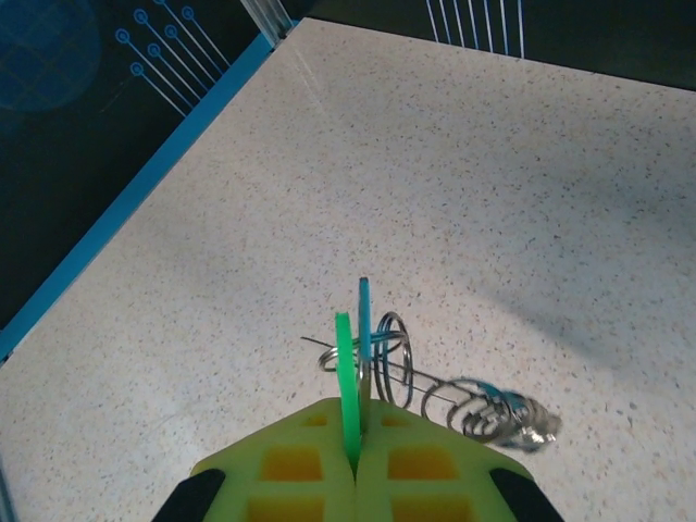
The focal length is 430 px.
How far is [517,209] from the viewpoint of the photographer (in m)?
0.367

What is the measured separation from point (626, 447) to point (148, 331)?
465 millimetres

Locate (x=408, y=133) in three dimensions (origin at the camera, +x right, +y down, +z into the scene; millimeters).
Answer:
(63, -142, 456)

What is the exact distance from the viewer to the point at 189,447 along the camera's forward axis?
1.303ft

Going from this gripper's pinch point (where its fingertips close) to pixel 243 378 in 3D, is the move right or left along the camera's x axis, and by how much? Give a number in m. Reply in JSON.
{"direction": "left", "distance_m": 0.103}

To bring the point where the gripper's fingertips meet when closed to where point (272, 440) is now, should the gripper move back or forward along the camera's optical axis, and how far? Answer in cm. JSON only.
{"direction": "back", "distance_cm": 2.1}

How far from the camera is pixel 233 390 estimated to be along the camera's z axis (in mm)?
405

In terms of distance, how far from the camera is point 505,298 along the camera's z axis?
13.31 inches

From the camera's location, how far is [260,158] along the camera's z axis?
0.540m

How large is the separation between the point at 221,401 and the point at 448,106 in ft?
1.242

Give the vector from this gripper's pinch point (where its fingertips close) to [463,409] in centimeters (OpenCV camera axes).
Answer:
(8.4, 7.3, 22.2)

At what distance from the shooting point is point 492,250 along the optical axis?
0.360 meters

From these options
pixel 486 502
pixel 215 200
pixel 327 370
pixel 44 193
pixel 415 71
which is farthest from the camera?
pixel 44 193

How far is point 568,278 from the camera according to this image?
32.5cm

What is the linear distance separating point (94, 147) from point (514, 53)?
0.569 meters

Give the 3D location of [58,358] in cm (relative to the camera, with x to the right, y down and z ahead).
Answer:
(-36.9, 11.8, 53.4)

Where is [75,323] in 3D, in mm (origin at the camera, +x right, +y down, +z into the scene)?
(-357, 76, 550)

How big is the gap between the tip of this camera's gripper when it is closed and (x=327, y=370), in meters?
0.289

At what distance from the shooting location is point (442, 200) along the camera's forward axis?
40.2 centimetres

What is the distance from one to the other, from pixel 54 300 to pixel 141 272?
181 millimetres

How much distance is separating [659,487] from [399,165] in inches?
13.01

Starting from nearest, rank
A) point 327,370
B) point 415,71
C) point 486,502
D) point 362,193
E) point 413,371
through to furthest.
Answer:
point 486,502 → point 413,371 → point 327,370 → point 362,193 → point 415,71

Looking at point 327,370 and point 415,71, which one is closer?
point 327,370

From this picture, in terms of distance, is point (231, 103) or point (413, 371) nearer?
point (413, 371)

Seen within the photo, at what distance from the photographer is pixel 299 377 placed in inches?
15.04

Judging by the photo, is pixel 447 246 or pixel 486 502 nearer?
pixel 486 502

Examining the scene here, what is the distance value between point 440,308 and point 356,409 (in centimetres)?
29.8
